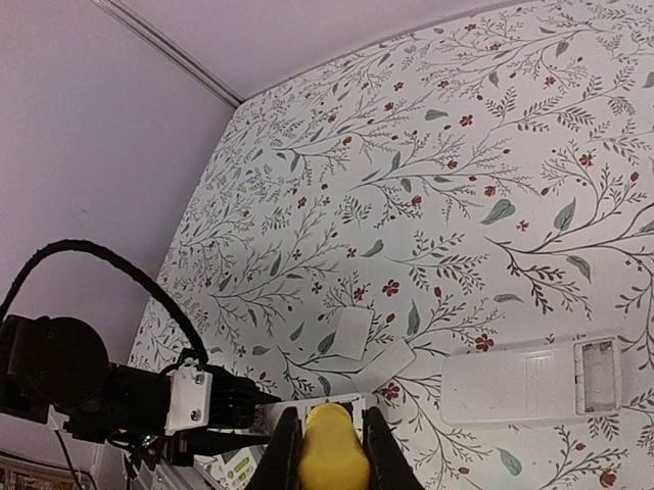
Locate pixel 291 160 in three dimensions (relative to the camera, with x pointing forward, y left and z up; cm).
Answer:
(53.2, 5.7, 12.9)

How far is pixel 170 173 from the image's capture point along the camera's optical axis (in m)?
0.75

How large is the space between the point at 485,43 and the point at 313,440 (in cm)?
48.2

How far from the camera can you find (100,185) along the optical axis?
2.071 feet

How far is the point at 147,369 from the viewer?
0.56 m

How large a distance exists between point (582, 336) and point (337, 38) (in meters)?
0.62

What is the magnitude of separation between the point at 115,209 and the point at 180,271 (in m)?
0.22

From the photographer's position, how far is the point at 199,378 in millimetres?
208

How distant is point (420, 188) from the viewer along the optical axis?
1.148 feet

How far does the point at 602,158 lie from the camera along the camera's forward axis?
0.757 ft

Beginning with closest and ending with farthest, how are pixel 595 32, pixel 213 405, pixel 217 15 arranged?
pixel 213 405
pixel 595 32
pixel 217 15

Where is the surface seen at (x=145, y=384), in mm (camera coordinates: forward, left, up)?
(240, 147, -114)

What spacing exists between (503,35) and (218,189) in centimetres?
56.8

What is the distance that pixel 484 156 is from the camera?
31.3 centimetres

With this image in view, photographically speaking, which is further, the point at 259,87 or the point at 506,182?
the point at 259,87

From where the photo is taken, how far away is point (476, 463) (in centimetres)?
20.3

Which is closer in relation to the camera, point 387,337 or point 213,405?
point 213,405

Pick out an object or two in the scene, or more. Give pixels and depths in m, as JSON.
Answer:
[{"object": "yellow-handled screwdriver", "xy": [332, 459], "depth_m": 0.067}]
